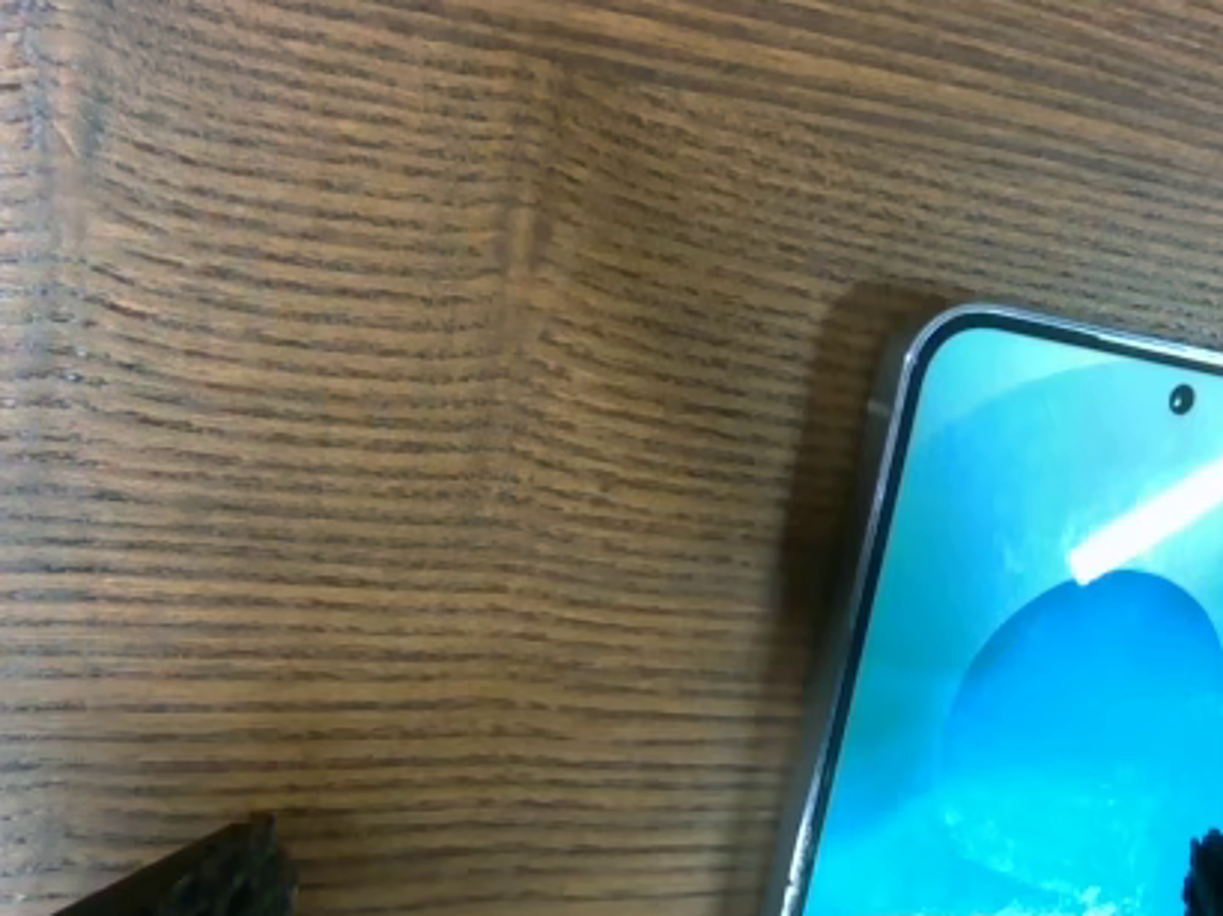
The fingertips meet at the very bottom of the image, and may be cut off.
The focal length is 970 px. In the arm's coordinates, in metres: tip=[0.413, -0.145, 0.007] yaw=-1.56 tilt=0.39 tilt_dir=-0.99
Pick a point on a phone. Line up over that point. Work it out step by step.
Phone: pixel (1123, 487)
Spot straight below the gripper: (695, 792)
Offset right in the picture ≈ 0.048 m
Offset up in the picture ≈ 0.035 m
Picture right, in the arm's axes = (cos(yaw), sin(yaw)) = (cos(-1.56), sin(-1.56)) = (0.011, -1.000)
Picture up, in the arm's axes = (-sin(yaw), cos(yaw)) = (1.000, 0.011)
Move = offset right * picture right + offset up * picture up = 0.048 * (0.011, -1.000) + 0.035 * (1.000, 0.011) = (0.036, -0.048) m
Goal = tip + move = (0.413, -0.145) + (0.036, -0.048) = (0.449, -0.193) m
Distance to move = sqrt(0.036^2 + (-0.048)^2) = 0.060 m
Lined up before the move (within 0.02 m)? 0.060 >= 0.02, so no
